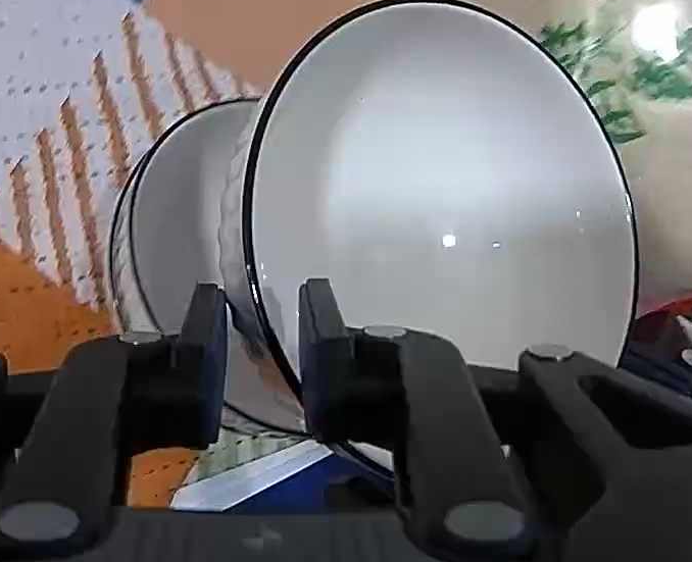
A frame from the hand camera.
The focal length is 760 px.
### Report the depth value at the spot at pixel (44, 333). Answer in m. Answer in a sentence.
The camera sees the spot at pixel (44, 333) at a depth of 0.274 m.

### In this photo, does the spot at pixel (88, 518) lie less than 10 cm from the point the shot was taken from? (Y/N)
Y

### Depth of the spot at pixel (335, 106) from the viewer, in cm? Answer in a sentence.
The spot at pixel (335, 106) is at a depth of 18.5 cm.

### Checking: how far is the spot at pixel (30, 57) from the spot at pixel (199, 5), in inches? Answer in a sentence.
The direct distance between the spot at pixel (30, 57) and the spot at pixel (199, 5) works out to 3.4 in.

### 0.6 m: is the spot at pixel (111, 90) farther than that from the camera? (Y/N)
N

